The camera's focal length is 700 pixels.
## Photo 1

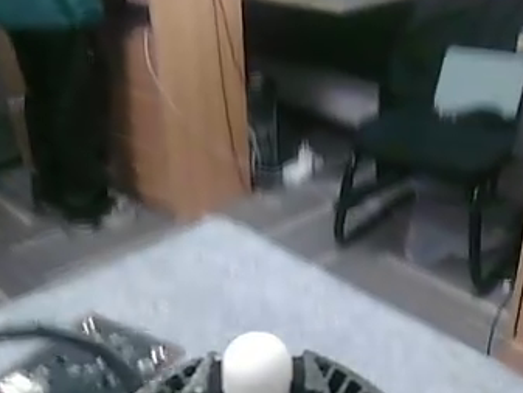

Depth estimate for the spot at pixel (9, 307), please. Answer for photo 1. Looking through the camera, the spot at pixel (9, 307) is about 2.2 ft away.
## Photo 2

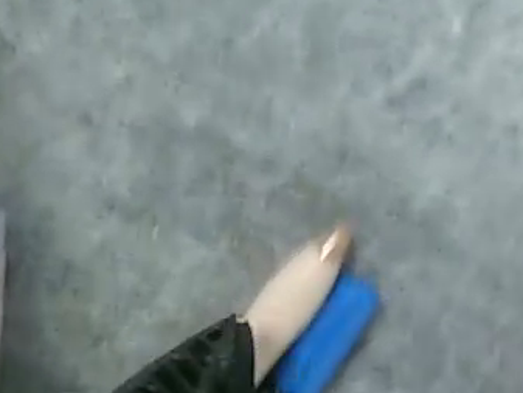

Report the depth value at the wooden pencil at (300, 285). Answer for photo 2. Seen from the camera, the wooden pencil at (300, 285) lies at a depth of 0.4 ft.
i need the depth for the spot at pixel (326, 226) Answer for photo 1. The spot at pixel (326, 226) has a depth from the camera of 6.5 ft.
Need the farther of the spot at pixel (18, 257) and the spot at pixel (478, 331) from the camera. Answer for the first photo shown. Between the spot at pixel (18, 257) and the spot at pixel (478, 331), the greater distance from the camera belongs to the spot at pixel (18, 257).
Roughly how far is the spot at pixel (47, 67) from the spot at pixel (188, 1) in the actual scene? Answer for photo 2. The distance separating the spot at pixel (47, 67) and the spot at pixel (188, 1) is roughly 0.1 ft.
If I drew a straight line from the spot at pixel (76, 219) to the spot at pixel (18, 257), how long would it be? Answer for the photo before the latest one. The real-world distance between the spot at pixel (76, 219) and the spot at pixel (18, 257) is approximately 0.8 ft.
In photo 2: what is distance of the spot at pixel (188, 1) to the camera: By my estimate, the spot at pixel (188, 1) is 0.4 ft from the camera.
